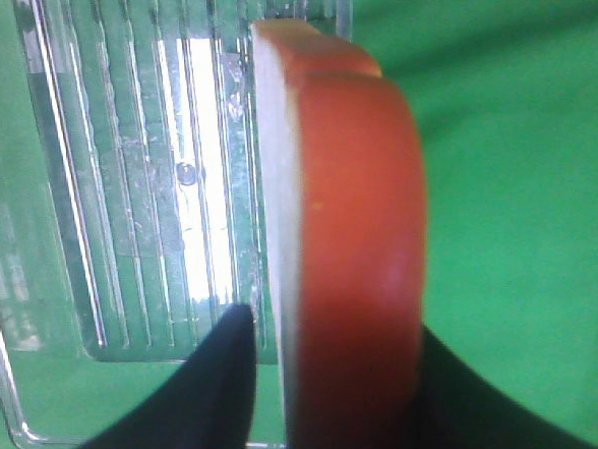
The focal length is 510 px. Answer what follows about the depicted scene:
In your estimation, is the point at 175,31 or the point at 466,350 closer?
the point at 175,31

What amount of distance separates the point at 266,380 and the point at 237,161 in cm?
11.0

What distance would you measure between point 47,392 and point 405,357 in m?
0.238

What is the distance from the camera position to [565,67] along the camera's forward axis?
0.188 meters

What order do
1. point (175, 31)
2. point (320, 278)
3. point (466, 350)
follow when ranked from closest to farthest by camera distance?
1. point (320, 278)
2. point (175, 31)
3. point (466, 350)

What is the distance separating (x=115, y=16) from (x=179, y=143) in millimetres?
52

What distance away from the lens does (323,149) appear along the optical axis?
69 millimetres

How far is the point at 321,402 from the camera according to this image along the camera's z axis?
2.95 inches

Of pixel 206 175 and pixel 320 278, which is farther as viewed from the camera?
pixel 206 175

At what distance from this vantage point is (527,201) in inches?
8.21

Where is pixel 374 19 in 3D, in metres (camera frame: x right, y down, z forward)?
(0.028, -0.076, 0.187)

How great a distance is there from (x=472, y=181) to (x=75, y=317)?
7.47 inches

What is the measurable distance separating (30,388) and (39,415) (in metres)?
0.014

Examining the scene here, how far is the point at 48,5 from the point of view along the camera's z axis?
0.193 meters

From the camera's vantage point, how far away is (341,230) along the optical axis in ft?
0.222

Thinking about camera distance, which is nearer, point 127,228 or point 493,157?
point 493,157

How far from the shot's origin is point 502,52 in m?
0.188

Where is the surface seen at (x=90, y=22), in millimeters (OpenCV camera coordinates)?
(-80, -77, 195)

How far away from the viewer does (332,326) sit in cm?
7.0

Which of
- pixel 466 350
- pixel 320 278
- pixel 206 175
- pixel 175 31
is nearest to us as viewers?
pixel 320 278

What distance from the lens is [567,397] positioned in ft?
0.796

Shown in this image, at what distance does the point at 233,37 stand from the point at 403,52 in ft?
0.213

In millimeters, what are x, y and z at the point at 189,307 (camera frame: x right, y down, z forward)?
(-51, 39, 239)
